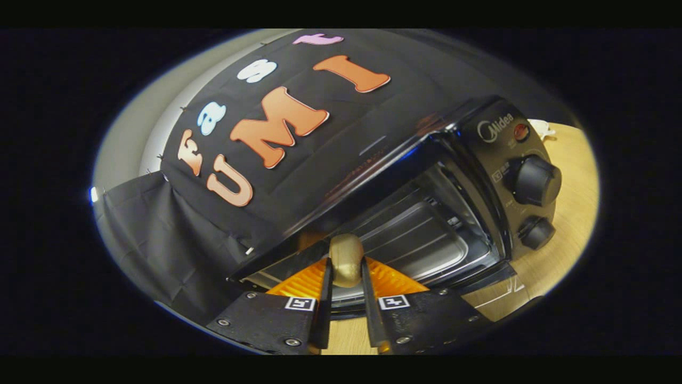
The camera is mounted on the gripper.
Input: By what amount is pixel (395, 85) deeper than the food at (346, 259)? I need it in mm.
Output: 387 mm, approximately.
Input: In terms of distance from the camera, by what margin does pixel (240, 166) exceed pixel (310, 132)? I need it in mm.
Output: Around 113 mm deeper.
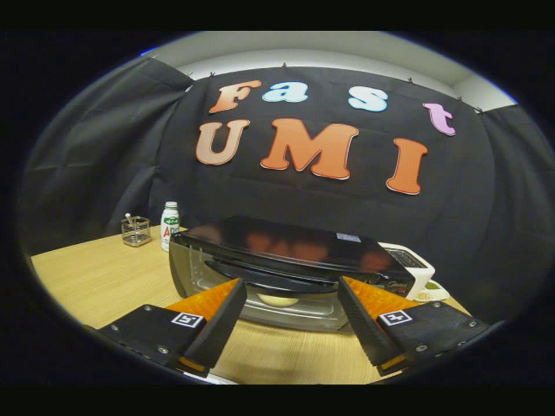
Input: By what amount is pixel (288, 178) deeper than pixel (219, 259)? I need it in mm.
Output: 600 mm, approximately.
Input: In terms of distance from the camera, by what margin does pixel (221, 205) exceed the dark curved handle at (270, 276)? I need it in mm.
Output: Around 761 mm deeper.
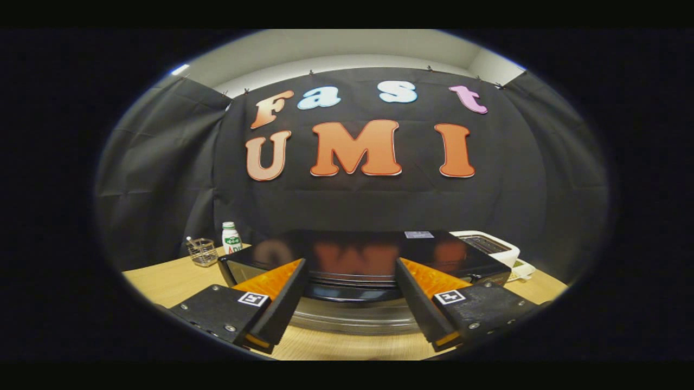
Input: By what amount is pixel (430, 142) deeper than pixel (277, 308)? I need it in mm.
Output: 615 mm, approximately.
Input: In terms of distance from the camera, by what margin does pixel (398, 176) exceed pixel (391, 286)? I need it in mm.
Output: Around 582 mm deeper.
